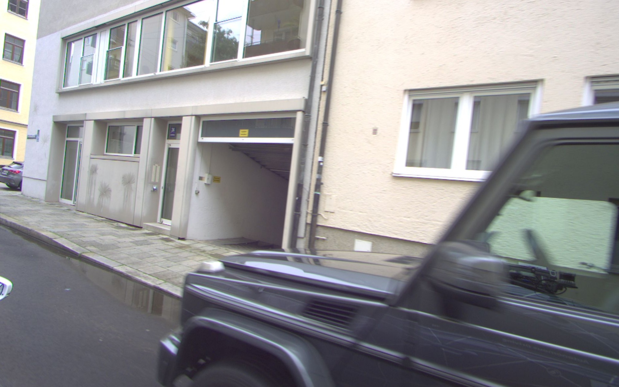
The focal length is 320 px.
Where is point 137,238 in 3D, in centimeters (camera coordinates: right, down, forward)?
(-391, 80, 719)

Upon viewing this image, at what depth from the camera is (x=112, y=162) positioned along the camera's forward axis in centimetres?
927

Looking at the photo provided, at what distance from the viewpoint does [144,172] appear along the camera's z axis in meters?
8.45

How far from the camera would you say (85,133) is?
10181 mm

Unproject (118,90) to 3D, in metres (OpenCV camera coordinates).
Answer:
(-5.75, -3.21, 9.52)

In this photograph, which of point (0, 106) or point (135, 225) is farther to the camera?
point (0, 106)

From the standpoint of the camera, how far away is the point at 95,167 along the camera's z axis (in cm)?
976

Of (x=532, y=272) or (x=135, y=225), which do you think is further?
(x=135, y=225)

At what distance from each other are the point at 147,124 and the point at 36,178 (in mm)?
7517

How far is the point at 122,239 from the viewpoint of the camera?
7.04 meters

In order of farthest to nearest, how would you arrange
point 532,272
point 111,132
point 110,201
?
1. point 111,132
2. point 110,201
3. point 532,272

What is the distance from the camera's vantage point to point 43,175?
12053mm

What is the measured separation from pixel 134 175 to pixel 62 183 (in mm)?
5446

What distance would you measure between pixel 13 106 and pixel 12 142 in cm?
259

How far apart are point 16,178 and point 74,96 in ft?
24.6

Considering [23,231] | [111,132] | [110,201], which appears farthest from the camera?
[111,132]

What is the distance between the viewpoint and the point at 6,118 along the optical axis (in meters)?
22.8

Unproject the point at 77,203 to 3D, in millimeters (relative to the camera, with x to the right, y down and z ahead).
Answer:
(-7570, 41, 10300)

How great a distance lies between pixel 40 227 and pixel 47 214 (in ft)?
7.58

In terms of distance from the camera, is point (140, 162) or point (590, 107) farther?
point (140, 162)

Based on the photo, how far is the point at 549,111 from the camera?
1014 mm

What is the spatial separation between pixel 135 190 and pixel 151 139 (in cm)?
140

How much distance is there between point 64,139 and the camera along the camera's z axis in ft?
38.8
